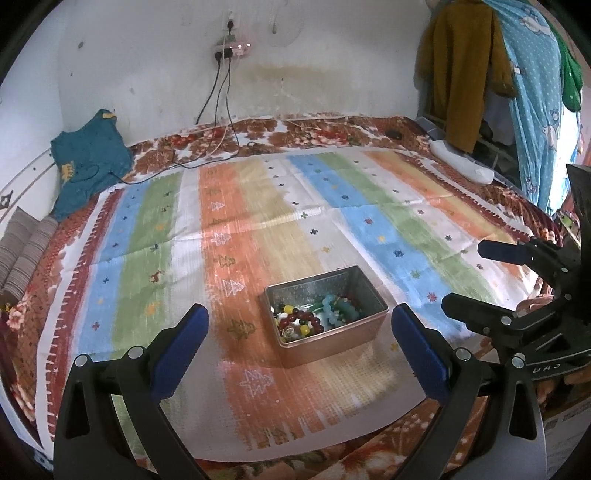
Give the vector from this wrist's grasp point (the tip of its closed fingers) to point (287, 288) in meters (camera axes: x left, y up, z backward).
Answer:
(0.016, -0.025, -0.169)

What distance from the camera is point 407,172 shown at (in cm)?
77.9

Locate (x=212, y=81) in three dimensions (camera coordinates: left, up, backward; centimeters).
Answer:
(40.6, 75.4, -80.1)

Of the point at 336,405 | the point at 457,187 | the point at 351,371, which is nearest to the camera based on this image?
the point at 336,405

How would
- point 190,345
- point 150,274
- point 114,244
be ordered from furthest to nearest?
point 114,244 > point 150,274 > point 190,345

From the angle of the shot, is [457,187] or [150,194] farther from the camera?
[457,187]

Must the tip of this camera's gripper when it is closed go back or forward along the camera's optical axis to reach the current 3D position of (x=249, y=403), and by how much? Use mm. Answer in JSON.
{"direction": "forward", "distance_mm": 81}

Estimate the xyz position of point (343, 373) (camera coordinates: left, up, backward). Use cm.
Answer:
(-5.5, -16.2, -24.8)

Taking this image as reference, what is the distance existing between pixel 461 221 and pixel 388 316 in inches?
17.93

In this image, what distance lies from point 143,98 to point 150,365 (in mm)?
1203

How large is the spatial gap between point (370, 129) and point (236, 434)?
1.27 meters

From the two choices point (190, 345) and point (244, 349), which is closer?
point (190, 345)

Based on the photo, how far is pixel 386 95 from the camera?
1.07 metres

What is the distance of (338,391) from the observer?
226 mm

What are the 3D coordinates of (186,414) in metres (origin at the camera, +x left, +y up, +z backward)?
(0.131, -0.199, -0.184)

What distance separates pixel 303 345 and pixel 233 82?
3.636ft

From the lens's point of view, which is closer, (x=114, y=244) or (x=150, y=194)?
(x=114, y=244)

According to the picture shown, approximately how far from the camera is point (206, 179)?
0.63m

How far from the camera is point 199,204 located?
538 mm

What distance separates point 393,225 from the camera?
0.51 meters

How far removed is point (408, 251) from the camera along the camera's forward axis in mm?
442

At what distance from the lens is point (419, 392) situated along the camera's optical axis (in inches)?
8.11

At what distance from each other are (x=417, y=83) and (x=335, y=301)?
149.5 centimetres

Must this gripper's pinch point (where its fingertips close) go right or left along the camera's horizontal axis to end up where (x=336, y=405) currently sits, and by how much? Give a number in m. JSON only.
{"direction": "right", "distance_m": 0.043}

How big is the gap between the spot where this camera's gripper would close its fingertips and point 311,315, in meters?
0.19

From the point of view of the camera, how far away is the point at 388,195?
619 mm

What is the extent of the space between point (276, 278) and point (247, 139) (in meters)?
0.73
